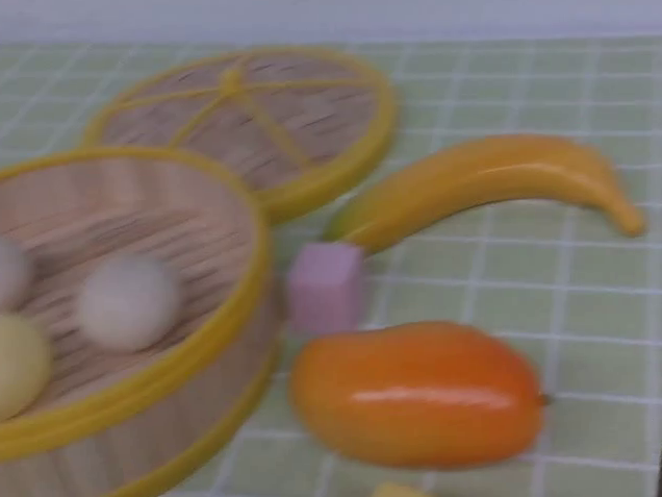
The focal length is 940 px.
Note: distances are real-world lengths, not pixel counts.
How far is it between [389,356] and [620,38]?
1.400 ft

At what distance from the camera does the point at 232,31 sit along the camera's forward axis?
0.814 meters

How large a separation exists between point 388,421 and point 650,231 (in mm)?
223

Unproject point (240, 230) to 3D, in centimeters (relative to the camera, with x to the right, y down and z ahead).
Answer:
(-5.0, -1.0, 52.5)

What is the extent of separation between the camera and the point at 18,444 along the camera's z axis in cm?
39.0

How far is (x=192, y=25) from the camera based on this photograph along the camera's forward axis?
81.9cm

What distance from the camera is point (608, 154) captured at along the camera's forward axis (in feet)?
1.969

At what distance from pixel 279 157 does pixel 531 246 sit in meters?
0.174

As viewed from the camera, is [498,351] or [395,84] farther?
[395,84]

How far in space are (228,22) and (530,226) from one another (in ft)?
1.220

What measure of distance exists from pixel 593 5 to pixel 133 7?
383 millimetres

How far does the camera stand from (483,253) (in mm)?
540

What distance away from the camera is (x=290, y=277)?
0.491 metres

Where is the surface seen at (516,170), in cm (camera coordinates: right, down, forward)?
(11.0, -4.6, 55.9)

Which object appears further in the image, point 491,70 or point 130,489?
point 491,70

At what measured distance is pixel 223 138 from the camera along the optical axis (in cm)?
63.0

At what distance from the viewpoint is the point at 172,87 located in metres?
0.702

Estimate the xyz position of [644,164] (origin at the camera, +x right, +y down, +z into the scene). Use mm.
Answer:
(195, -52, 586)

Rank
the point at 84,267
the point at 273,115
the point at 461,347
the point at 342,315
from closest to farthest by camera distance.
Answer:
the point at 461,347 < the point at 342,315 < the point at 84,267 < the point at 273,115

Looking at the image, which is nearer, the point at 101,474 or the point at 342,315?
the point at 101,474

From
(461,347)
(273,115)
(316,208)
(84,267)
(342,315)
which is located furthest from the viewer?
(273,115)

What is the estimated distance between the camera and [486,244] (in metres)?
0.546

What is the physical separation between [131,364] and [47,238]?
0.133 metres
